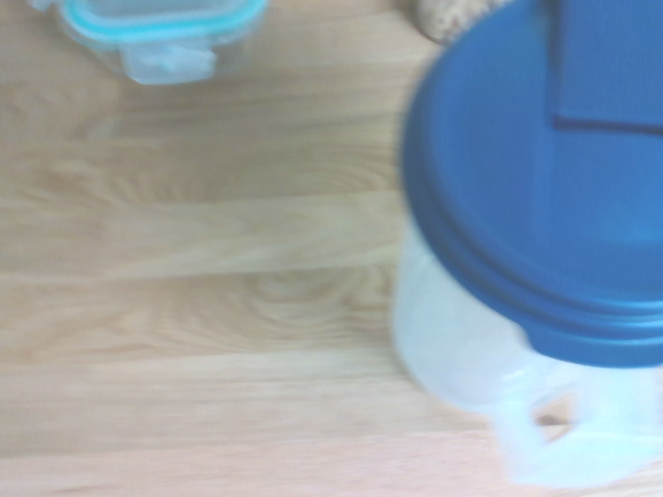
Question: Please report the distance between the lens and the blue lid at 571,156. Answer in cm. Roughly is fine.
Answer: roughly 21cm

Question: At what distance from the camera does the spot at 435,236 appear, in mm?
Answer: roughly 217mm

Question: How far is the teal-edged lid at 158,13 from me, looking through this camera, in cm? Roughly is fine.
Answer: roughly 43cm

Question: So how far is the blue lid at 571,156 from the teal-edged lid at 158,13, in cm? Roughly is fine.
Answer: roughly 30cm

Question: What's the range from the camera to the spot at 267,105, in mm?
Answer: roughly 470mm

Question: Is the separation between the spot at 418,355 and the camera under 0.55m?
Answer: yes

